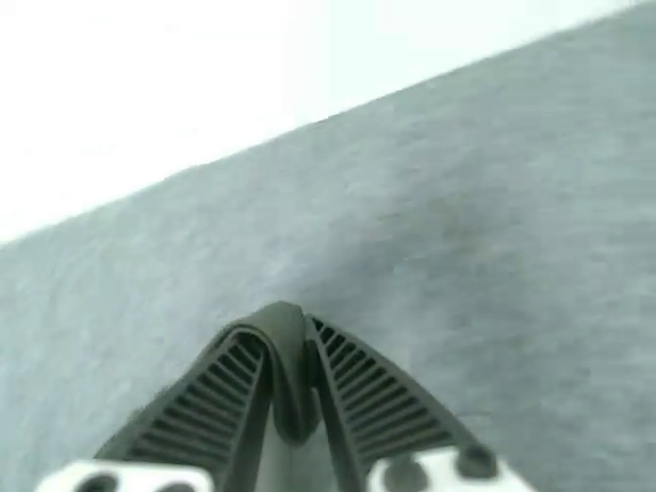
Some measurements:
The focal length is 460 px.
lens-to-point at (141, 476) distance: 7.1 centimetres
measured distance the point at (301, 157) to the point at (66, 131): 18.0 centimetres
Euclidean the point at (425, 59)–the point at (141, 476): 36.8 centimetres
